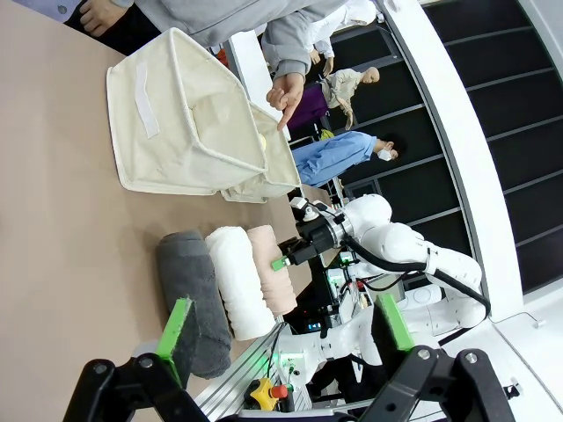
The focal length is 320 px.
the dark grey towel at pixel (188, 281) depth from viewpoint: 16 in
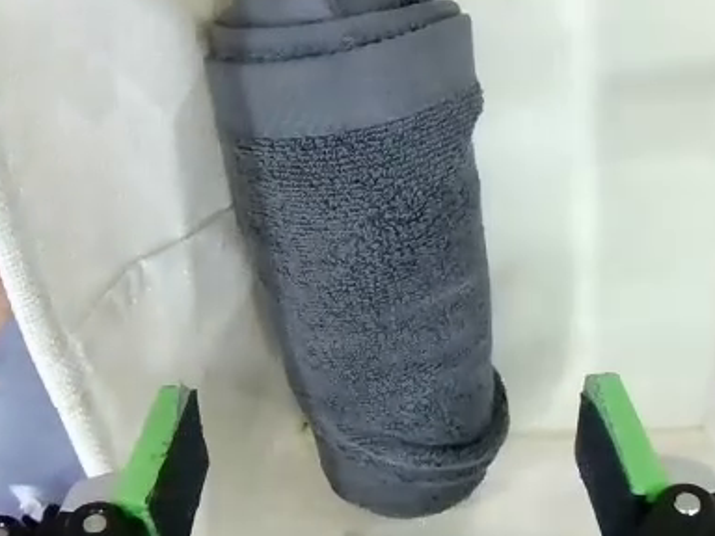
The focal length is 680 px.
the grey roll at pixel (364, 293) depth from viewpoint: 8 in
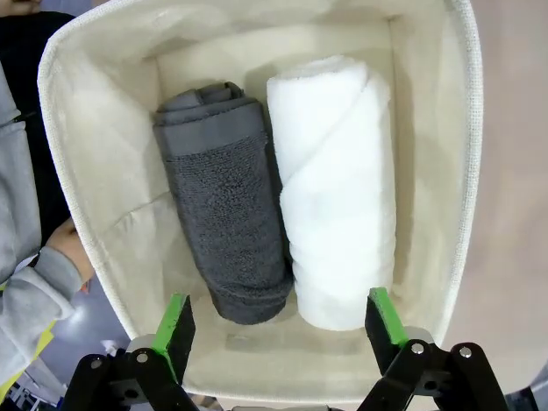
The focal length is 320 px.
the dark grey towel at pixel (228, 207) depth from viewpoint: 9 in
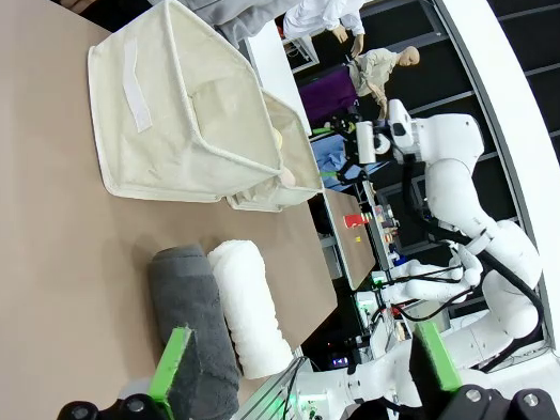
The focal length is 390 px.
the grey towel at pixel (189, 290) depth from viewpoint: 16 in
